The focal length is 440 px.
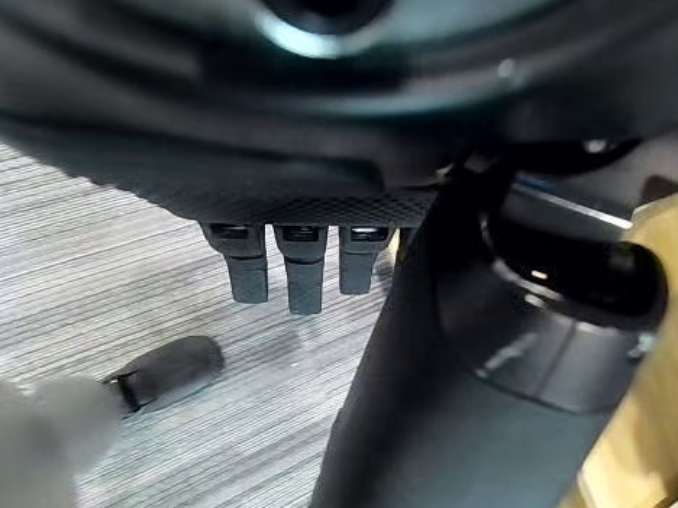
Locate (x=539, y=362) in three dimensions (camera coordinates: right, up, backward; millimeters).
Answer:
(23, -13, -49)

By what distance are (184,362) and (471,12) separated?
0.523m

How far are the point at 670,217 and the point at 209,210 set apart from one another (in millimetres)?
423

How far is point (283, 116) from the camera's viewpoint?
0.054 metres

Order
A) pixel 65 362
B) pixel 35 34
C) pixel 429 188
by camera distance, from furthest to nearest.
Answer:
pixel 65 362
pixel 429 188
pixel 35 34

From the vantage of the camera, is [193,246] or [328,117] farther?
[193,246]

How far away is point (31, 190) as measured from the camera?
20.99 inches

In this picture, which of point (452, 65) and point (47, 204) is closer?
point (452, 65)

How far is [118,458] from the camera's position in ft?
1.646

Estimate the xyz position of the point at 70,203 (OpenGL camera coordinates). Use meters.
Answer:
(-0.318, 0.058, -0.539)

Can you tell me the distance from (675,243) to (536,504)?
0.415 m

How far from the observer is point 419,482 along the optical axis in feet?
0.186

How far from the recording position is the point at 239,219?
0.095 meters

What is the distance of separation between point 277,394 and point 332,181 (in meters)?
0.533

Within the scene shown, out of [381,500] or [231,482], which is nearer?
[381,500]

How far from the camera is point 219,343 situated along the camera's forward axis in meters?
0.547

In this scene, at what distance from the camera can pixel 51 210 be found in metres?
0.533

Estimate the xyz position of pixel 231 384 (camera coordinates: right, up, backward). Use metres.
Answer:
(-0.137, -0.166, -0.544)

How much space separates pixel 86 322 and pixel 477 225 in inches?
22.35

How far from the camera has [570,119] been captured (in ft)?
0.177

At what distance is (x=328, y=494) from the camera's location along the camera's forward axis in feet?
0.230

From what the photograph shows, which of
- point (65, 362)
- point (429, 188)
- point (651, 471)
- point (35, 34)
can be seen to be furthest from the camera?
point (65, 362)

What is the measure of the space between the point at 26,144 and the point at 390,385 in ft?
0.194
